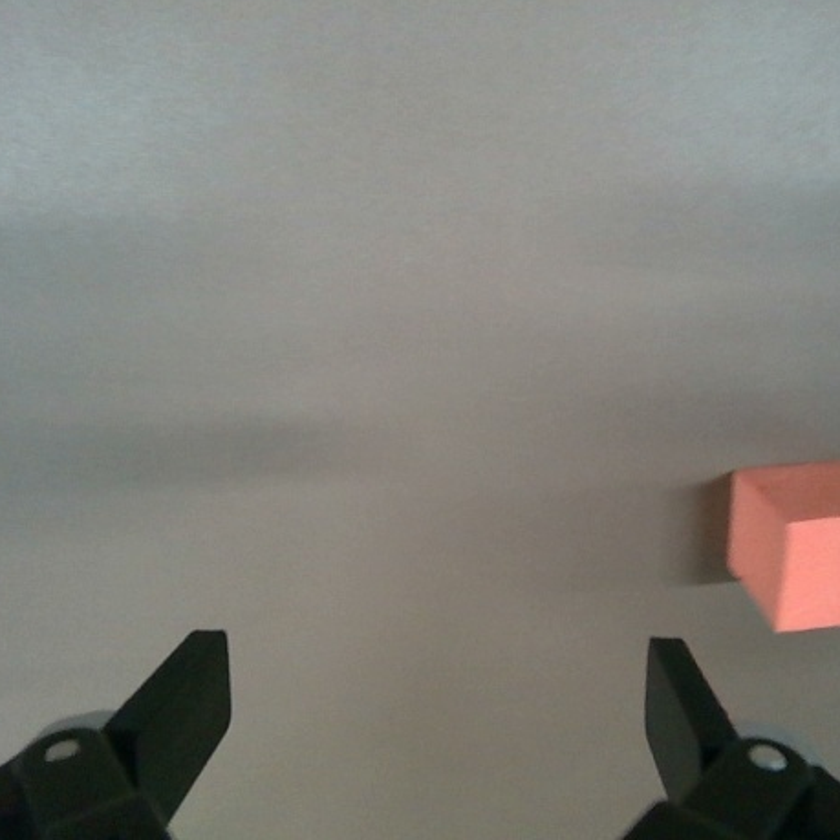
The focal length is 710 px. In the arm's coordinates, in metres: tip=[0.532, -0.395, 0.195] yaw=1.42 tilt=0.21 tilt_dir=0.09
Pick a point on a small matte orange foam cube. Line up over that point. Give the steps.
Small matte orange foam cube: pixel (820, 537)
Going straight down, the gripper lands at: (441, 418)
Offset right in the image ≈ 0.170 m
Offset up in the image ≈ -0.044 m
Image right, in the arm's axes = (cos(yaw), sin(yaw)) = (cos(1.42), sin(1.42)) = (0.150, 0.989)
Image up, in the arm's axes = (-sin(yaw), cos(yaw)) = (-0.989, 0.150)
Move = offset right × image right + offset up × image up = 0.170 × (0.150, 0.989) + (-0.044) × (-0.989, 0.150) = (0.069, 0.162) m
New position = tip + move = (0.532, -0.395) + (0.069, 0.162) = (0.601, -0.233) m
Distance to move = √(0.069² + 0.162²) = 0.176 m
Lined up to begin with (within 0.02 m)? 0.176 ≥ 0.02, so no
